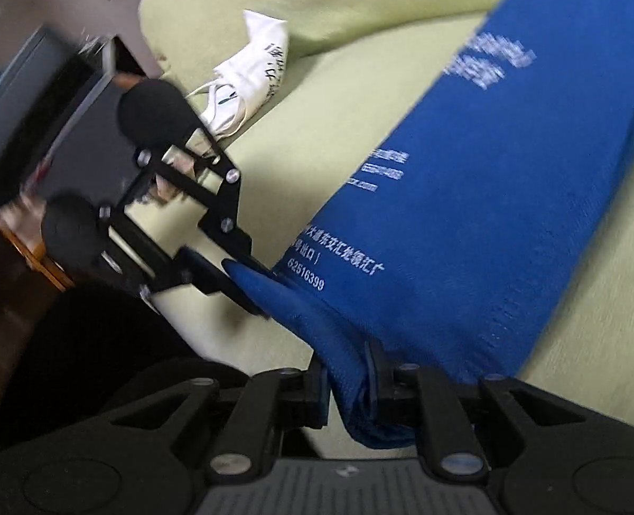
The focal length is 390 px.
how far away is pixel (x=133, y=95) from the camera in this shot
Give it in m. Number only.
0.185
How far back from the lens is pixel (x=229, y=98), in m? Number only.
0.622
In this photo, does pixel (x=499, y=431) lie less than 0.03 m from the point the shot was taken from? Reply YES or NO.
NO.
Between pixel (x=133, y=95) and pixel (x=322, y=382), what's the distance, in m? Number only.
0.179
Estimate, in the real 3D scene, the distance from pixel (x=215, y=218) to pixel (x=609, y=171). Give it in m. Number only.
0.201
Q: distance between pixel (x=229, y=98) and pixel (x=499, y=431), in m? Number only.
0.661
